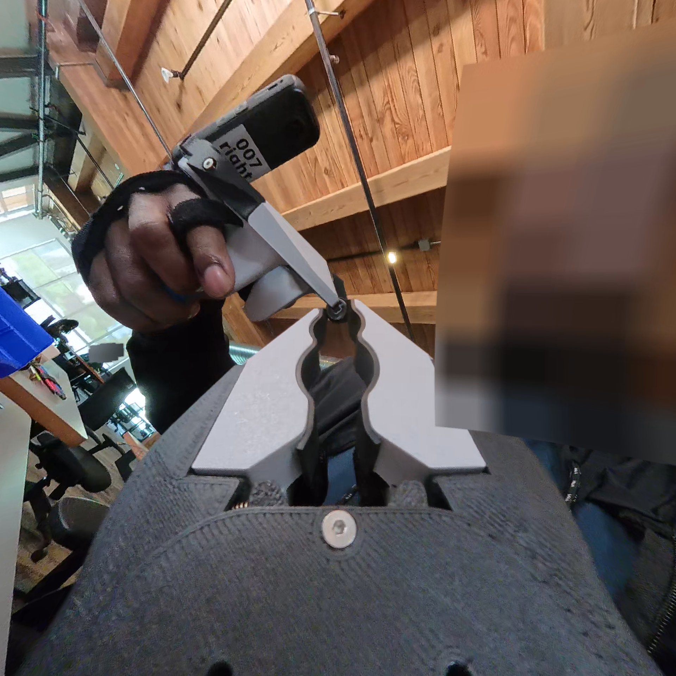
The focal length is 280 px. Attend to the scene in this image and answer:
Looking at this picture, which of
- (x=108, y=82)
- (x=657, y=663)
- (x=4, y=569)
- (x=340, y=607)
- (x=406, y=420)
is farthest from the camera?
(x=108, y=82)

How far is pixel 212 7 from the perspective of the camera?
2589mm

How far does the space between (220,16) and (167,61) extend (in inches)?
46.28

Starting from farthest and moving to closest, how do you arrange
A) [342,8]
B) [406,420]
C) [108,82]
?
[108,82]
[342,8]
[406,420]

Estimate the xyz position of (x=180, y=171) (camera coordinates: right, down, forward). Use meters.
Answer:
(-0.102, -0.108, 0.184)

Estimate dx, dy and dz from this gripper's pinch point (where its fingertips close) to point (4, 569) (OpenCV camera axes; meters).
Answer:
(-0.228, 0.174, 0.041)

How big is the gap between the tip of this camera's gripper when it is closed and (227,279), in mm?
61

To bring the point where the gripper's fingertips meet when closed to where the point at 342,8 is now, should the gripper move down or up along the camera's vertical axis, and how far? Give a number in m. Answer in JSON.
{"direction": "up", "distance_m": 2.127}

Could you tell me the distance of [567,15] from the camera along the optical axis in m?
1.11

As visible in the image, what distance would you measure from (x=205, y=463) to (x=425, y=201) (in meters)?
2.84

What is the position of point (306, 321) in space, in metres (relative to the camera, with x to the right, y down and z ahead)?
(-0.013, -0.007, 0.117)

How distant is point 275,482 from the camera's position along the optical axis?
6.8 centimetres

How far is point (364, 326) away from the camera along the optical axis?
11.3 cm

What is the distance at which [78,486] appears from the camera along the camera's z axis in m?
2.36

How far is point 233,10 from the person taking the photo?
8.202 ft

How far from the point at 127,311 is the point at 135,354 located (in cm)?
9.0

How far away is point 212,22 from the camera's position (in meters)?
2.60

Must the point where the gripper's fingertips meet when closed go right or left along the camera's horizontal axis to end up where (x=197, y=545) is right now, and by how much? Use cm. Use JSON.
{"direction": "left", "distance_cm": 2.4}

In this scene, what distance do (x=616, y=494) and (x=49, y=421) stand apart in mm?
968

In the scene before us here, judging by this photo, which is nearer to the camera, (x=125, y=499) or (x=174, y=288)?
(x=125, y=499)

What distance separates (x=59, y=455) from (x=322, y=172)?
3.12 metres

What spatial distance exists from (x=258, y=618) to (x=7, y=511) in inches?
14.10

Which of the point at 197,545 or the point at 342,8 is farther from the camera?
the point at 342,8

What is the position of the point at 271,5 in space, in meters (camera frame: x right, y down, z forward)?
(-0.538, -2.700, 2.300)

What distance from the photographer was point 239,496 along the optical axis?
0.199ft

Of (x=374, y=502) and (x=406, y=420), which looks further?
(x=374, y=502)

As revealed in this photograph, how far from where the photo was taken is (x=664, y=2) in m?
1.31
